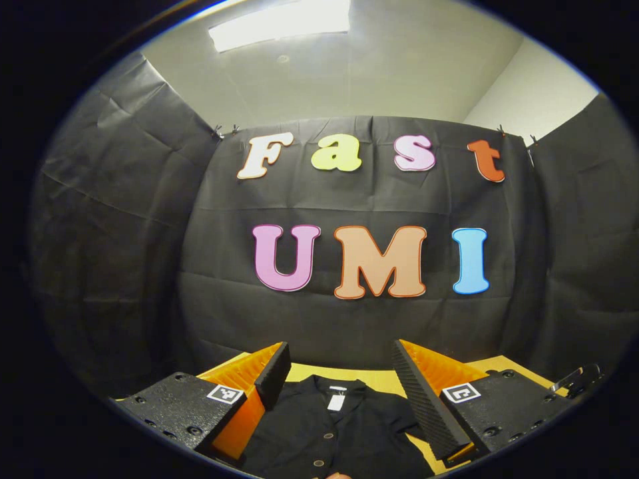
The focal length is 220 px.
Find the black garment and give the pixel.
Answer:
(332, 432)

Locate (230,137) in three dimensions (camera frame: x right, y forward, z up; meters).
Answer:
(-0.585, 1.114, 0.731)

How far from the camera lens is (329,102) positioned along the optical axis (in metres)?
1.860

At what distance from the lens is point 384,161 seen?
78.7cm

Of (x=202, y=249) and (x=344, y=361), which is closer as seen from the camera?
(x=344, y=361)

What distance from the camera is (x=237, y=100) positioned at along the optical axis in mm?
1846

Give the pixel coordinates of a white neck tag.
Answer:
(336, 401)

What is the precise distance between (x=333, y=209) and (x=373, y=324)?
20.04 inches

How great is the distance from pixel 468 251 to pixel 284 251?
26.96 inches

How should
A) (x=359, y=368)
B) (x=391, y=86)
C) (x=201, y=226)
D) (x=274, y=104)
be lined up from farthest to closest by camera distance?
(x=274, y=104)
(x=391, y=86)
(x=201, y=226)
(x=359, y=368)

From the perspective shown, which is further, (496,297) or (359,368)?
(359,368)

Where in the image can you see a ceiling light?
(279, 23)

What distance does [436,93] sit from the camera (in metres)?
1.356

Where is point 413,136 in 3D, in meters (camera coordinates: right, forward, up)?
(0.401, 0.761, 0.522)

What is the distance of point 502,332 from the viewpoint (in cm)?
45.0

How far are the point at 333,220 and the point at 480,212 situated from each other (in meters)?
0.555

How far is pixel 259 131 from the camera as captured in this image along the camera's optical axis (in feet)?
3.482

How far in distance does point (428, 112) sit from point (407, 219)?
1.976m

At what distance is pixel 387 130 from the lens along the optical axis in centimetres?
81.8

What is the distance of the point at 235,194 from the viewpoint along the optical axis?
3.139 feet

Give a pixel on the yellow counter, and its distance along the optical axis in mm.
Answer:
(375, 381), 533 mm
